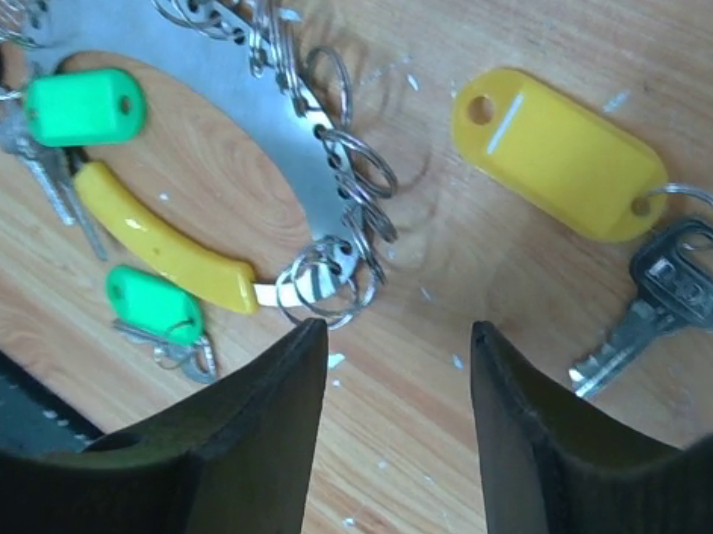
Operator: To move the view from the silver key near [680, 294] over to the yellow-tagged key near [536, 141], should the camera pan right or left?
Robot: Left
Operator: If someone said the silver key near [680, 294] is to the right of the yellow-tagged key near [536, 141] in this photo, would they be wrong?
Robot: No
